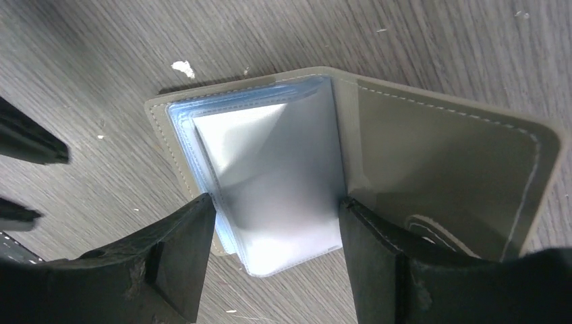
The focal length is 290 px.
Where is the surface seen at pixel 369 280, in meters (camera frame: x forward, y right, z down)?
(0.095, 0.028, 0.037)

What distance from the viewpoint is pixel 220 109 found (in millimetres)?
117

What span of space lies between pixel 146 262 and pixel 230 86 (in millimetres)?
82

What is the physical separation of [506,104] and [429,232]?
69 mm

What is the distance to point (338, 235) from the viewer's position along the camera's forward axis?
0.499ft

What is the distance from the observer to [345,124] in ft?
0.399

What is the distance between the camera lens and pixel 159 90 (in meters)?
0.132

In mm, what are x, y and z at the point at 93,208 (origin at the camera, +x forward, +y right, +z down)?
(180, -117, 26)

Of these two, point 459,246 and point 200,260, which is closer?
point 459,246

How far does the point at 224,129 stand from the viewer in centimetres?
11.9

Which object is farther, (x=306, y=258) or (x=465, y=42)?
(x=306, y=258)

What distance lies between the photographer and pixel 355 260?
111mm

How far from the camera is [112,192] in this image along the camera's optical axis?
0.170 m

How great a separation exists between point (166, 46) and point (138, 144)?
0.055 meters

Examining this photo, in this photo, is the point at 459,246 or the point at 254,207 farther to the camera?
the point at 254,207

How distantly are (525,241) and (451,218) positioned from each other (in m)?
0.019

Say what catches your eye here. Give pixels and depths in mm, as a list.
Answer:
- card holder (438,148): 81 mm
- pale card (255,148): 124 mm

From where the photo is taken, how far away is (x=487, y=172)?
70mm
